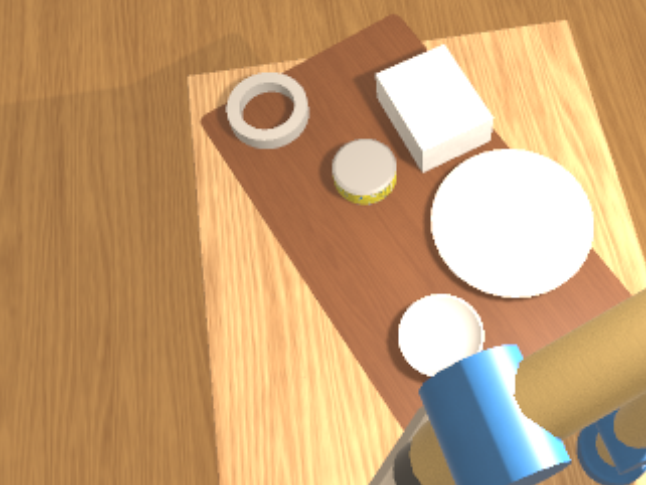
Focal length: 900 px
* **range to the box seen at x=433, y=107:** 118 centimeters
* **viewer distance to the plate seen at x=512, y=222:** 117 centimeters
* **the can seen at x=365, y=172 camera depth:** 118 centimeters
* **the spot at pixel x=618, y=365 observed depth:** 47 centimeters
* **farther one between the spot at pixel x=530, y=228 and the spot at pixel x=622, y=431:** the spot at pixel x=530, y=228
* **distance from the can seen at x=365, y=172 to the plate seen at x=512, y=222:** 20 centimeters
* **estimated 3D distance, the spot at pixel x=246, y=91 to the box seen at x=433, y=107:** 27 centimeters
